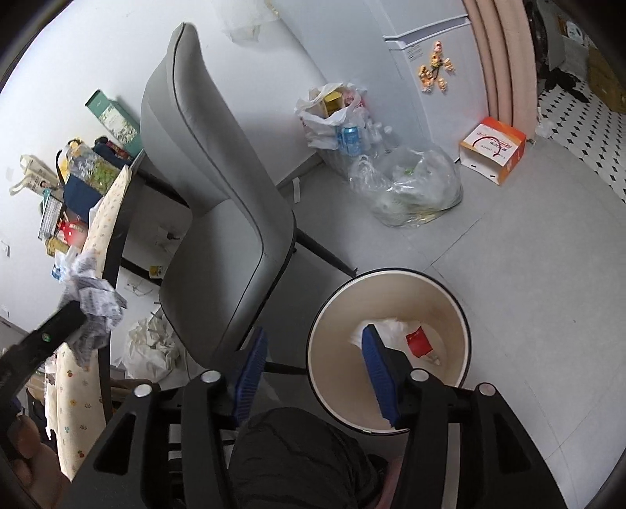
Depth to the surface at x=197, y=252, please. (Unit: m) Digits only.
0.619
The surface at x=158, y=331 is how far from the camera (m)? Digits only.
1.232
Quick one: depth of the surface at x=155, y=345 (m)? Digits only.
1.184
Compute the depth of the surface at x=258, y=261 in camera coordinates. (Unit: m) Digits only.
0.472
